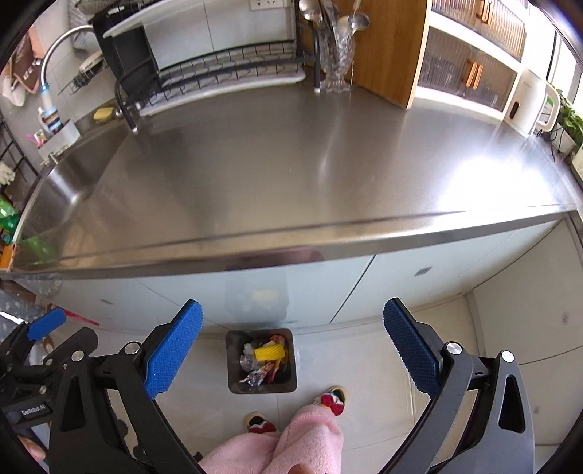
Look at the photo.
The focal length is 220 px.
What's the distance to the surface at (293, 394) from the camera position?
30.1 in.
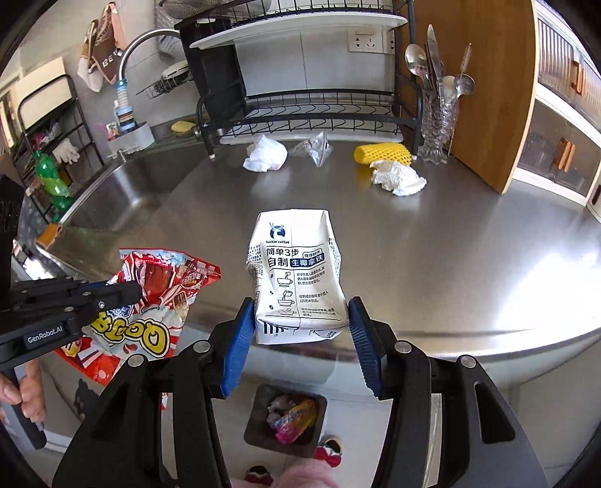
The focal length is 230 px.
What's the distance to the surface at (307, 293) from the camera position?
4.7 in.
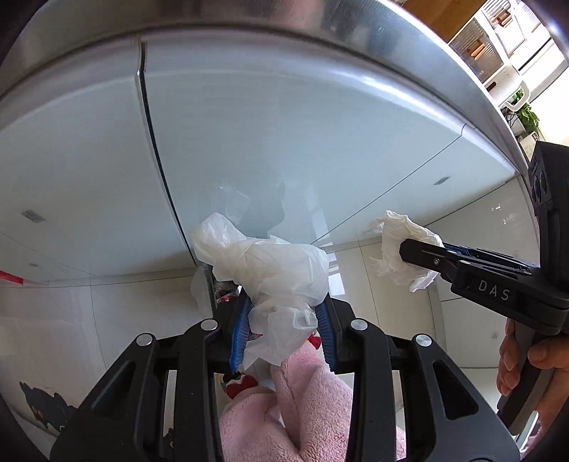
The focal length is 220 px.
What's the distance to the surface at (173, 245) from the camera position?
16.3 in.
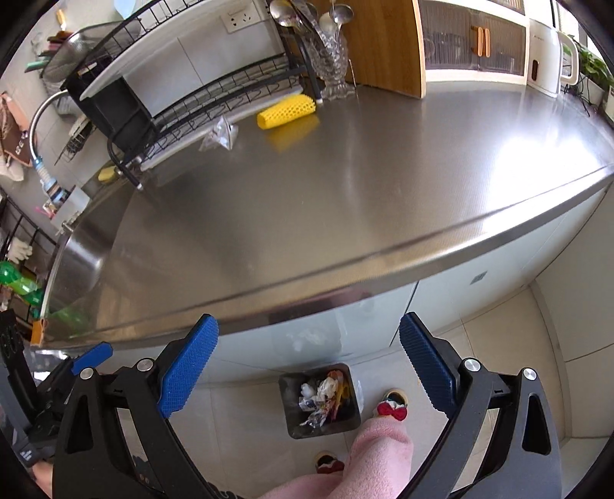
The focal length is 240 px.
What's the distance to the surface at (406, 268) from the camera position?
6.8 in.
